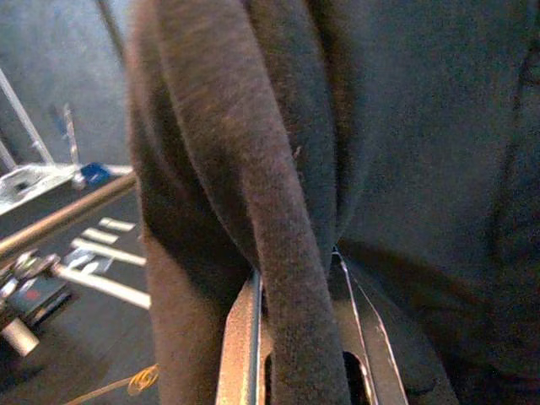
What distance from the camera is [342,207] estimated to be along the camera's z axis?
7.8 centimetres

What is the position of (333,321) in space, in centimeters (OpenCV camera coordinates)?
(1.1, 2.1, 6.0)

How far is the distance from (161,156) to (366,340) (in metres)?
0.063

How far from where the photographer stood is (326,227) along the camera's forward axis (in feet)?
0.235

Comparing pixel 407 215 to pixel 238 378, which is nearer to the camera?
pixel 238 378

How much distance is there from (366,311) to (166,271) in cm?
6.3

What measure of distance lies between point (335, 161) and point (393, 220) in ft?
0.144

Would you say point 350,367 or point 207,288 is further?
point 207,288

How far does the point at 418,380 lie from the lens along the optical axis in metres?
0.061

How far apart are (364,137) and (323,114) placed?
0.55 inches

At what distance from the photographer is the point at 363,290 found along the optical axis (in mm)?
75

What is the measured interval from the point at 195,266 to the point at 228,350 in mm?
42

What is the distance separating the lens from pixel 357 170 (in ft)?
0.247

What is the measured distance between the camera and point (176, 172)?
0.089 metres

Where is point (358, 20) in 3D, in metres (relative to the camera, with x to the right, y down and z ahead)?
(0.018, -0.039, 0.073)

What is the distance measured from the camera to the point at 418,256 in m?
0.113

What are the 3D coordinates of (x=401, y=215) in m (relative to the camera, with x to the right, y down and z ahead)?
(0.039, 0.004, 0.104)

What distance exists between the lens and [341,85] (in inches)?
2.91

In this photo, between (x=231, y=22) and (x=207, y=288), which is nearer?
(x=231, y=22)

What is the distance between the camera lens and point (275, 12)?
6.2cm
